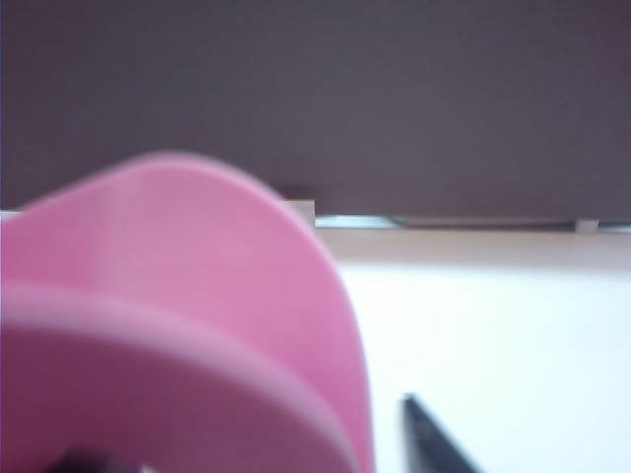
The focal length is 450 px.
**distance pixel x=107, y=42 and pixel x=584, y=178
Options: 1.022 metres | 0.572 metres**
0.572 metres

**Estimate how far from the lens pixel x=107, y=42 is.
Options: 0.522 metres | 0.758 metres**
0.522 metres

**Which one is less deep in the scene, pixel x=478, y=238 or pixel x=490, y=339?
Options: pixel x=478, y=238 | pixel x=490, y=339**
pixel x=490, y=339

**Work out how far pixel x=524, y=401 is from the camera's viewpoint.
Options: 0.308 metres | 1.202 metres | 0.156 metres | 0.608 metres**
0.308 metres

